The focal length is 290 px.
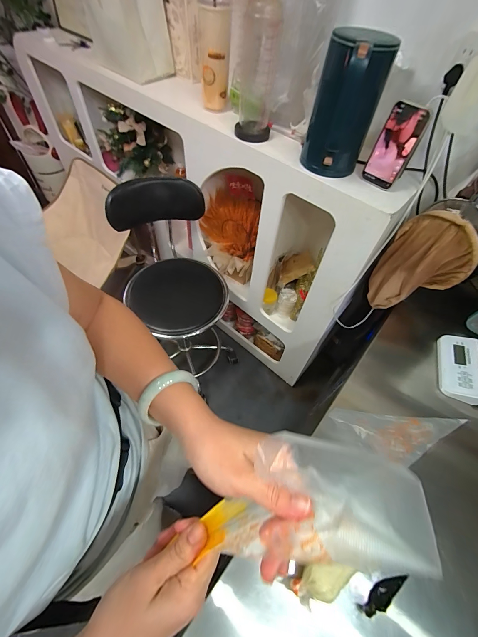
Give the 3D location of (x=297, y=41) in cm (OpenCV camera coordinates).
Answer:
(14.0, -65.6, 65.4)

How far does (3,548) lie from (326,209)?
2.505 feet

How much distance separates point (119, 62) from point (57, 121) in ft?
2.814

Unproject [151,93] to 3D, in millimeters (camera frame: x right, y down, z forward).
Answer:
(-286, -742, 921)

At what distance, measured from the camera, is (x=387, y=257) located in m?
0.775

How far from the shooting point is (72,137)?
1605 millimetres

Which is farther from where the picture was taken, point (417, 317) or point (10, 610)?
point (417, 317)

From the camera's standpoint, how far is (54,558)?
0.245 metres

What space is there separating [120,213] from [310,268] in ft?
2.337

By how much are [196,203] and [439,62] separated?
74.7 centimetres

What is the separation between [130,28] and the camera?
0.855 metres

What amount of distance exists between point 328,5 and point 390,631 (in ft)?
7.332

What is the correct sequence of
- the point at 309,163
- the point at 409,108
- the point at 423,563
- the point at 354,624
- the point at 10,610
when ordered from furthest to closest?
the point at 354,624, the point at 309,163, the point at 409,108, the point at 10,610, the point at 423,563

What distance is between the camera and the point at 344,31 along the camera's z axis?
52.7cm

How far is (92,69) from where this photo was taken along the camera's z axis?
1060 mm

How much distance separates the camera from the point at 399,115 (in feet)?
1.898

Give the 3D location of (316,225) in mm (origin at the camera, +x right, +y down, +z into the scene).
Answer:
(289, -347, 1040)

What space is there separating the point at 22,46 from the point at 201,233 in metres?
1.294

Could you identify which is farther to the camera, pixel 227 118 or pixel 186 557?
pixel 227 118

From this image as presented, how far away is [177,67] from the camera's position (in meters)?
1.000

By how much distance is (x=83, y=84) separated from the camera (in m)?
1.132

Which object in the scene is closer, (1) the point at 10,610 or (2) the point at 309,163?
(1) the point at 10,610

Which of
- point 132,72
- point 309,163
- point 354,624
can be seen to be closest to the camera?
point 309,163
